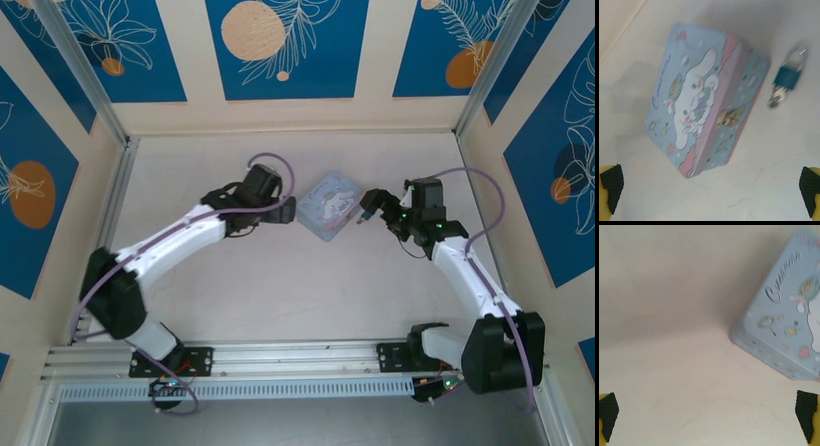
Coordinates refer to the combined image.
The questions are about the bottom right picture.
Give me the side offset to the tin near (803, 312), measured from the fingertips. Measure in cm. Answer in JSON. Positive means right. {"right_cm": 11.8}
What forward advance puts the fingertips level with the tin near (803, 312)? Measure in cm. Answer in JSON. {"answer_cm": 13.6}
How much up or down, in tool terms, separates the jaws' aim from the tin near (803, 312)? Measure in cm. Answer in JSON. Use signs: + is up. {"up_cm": 0.3}
